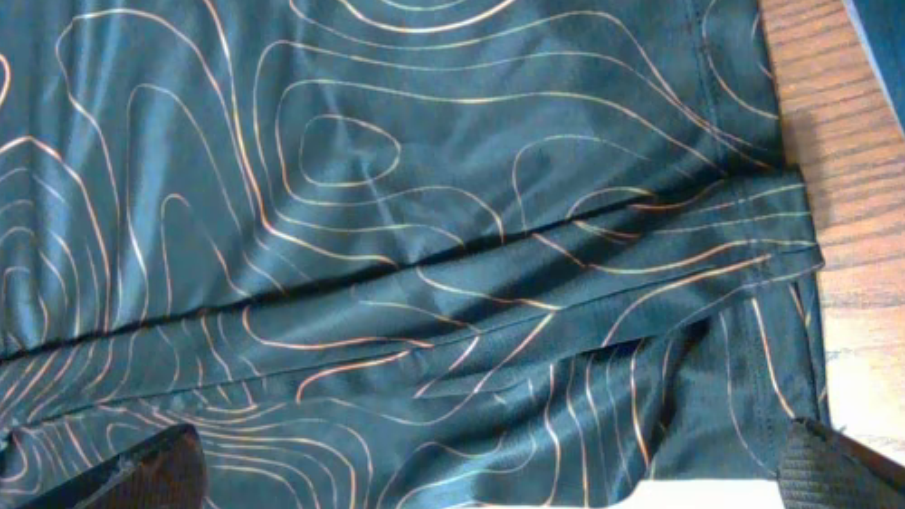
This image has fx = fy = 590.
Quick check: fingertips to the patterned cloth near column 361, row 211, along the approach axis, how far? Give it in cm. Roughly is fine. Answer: 15 centimeters
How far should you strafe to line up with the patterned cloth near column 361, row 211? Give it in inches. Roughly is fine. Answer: 2 inches left
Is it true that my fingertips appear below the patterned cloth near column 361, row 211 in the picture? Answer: yes
